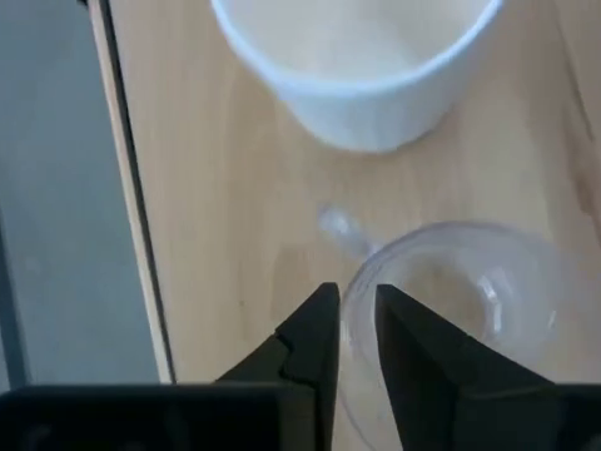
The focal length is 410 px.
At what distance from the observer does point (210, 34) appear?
0.718ft

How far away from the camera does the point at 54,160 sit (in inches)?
55.94

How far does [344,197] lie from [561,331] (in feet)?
0.75

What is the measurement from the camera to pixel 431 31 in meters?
0.19

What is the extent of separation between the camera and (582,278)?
30.0 cm

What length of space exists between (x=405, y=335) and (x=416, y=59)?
158mm

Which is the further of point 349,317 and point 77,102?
point 77,102

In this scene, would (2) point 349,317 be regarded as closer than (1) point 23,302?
Yes

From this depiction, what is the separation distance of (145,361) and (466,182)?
1337 mm

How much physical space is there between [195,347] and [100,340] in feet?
4.36

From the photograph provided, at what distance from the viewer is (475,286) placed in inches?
7.05

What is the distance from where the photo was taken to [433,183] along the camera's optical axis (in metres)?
0.19

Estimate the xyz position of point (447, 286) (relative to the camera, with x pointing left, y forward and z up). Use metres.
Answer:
(-0.066, 0.179, -0.027)

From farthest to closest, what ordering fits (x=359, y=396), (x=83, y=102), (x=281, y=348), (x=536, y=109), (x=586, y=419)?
(x=83, y=102) > (x=536, y=109) > (x=359, y=396) > (x=281, y=348) > (x=586, y=419)

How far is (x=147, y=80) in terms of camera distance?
22.6cm

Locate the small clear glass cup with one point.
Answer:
[466,288]

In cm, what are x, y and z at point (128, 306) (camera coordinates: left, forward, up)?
(55.3, 132.7, -26.1)

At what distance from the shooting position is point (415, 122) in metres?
0.15
